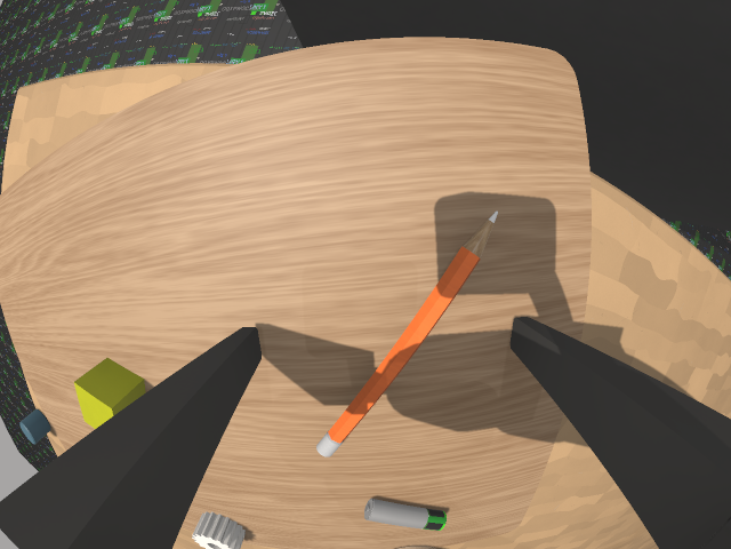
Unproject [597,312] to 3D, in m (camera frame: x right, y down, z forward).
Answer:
(0.112, 0.019, 0.117)

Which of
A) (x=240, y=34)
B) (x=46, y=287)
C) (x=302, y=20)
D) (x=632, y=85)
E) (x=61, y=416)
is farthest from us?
(x=240, y=34)

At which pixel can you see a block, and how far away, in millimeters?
[106, 391], 108 millimeters

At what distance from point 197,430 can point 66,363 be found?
185 mm

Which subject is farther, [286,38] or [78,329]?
[286,38]

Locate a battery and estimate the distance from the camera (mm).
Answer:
[404,515], 137 mm

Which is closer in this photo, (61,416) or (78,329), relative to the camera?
(78,329)

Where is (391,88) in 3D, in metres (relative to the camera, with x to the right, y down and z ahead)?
(0.009, -0.068, 0.097)

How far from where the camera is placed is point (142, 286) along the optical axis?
0.386 ft

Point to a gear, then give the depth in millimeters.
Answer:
(218, 532), 147 millimeters

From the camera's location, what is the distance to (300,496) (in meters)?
0.15

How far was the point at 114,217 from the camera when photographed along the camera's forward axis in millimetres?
110

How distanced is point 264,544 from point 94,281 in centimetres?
23.4

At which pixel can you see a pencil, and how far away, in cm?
[409, 339], 11.1 cm

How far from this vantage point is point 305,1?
0.43m

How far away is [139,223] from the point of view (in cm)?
11.0

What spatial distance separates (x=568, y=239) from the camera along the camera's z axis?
0.357 feet

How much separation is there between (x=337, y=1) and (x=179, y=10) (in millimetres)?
1069

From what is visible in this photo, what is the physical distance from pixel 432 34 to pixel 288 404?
672 millimetres

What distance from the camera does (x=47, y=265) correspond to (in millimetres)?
117

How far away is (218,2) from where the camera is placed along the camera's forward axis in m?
0.81
